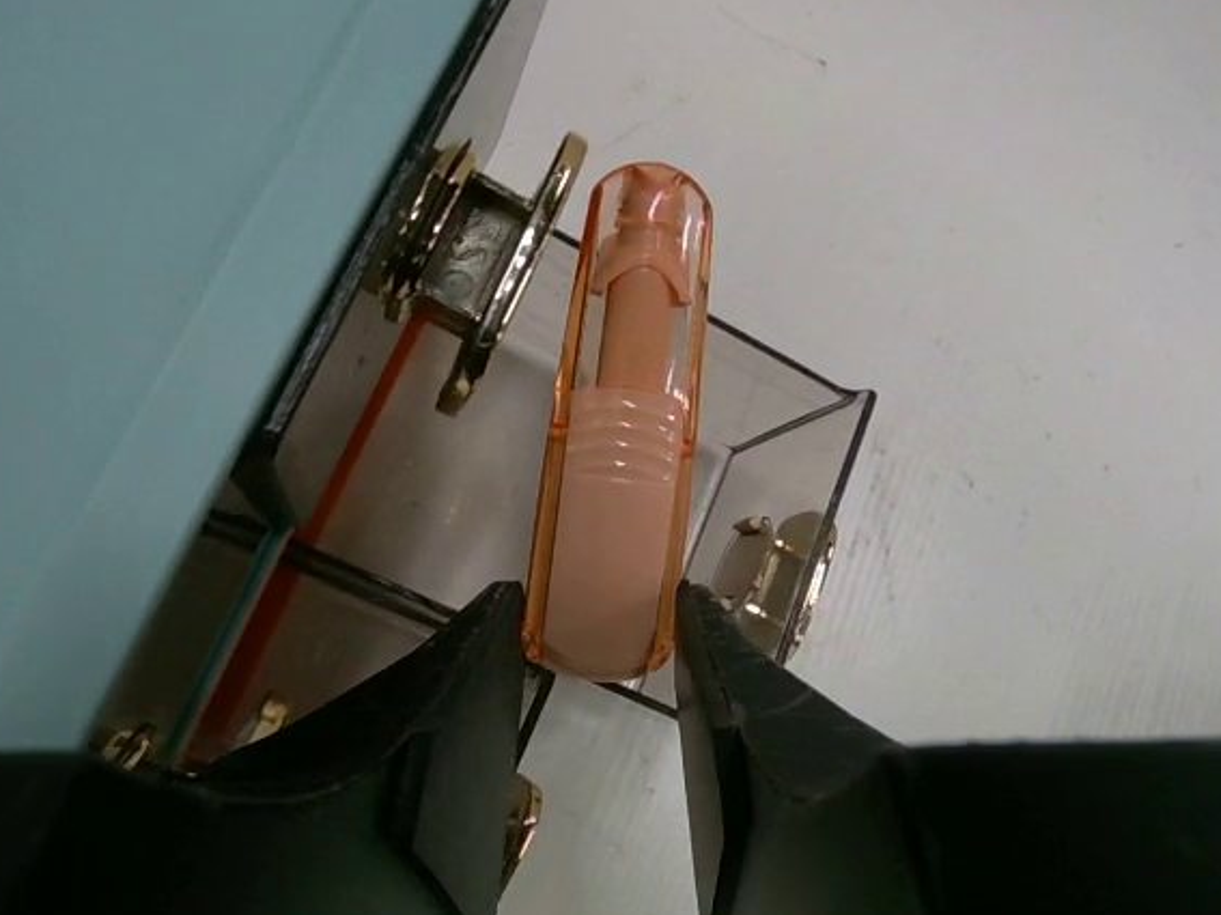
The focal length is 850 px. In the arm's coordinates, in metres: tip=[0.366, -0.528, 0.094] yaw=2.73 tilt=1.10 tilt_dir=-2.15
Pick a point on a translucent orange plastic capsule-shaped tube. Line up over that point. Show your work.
Translucent orange plastic capsule-shaped tube: pixel (625, 420)
Spot straight below the gripper: (595, 601)
Error right in the picture ≈ -0.001 m
Error up in the picture ≈ 0.026 m
Picture right, in the arm's axes = (cos(yaw), sin(yaw)) = (cos(2.73), sin(2.73)) = (-0.916, 0.400)
Picture up, in the arm's axes = (-sin(yaw), cos(yaw)) = (-0.400, -0.916)
Move = error right × picture right + error up × picture up = -0.001 × (-0.916, 0.400) + 0.026 × (-0.400, -0.916) = (-0.009, -0.024) m
New position = tip + move = (0.366, -0.528) + (-0.009, -0.024) = (0.357, -0.552) m
Length of the move = √((-0.009)² + (-0.024)²) = 0.026 m
Lined up before the move (within 0.02 m)? 0.026 ≥ 0.02, so no
